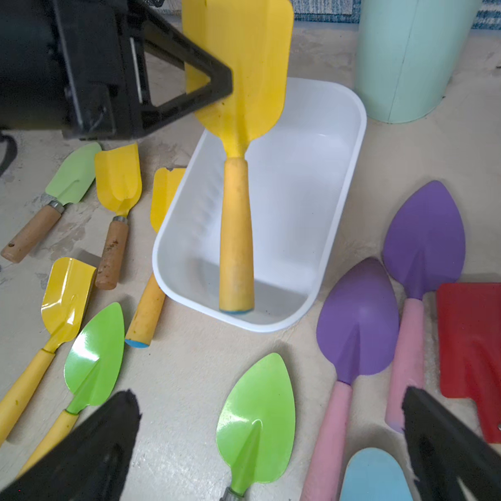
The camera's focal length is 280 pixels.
Prompt: For alignment with the yellow shovel near [237, 234], how should the TCP move sideways and vertically in the tool frame? Round it. Spell it out.
Response: left by two centimetres; up by one centimetre

Prompt: How much farther forward along the gripper's axis is the yellow shovel near [237, 234] than the fingertips? Round it. Spell it out.
Response: twelve centimetres

Prompt: What's the tool-frame vertical offset between the gripper's line and the green shovel near [256, 420]? Round it. Spell it out.
Response: down by seventeen centimetres

Prompt: What is the Euclidean distance from the gripper fingertips to the white storage box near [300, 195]? Round it. Spell it out.
Response: twenty-seven centimetres

Prompt: By how much should the gripper move forward to bring its tips level with the green shovel near [256, 420]? Round it. Spell it out.
Response: eleven centimetres

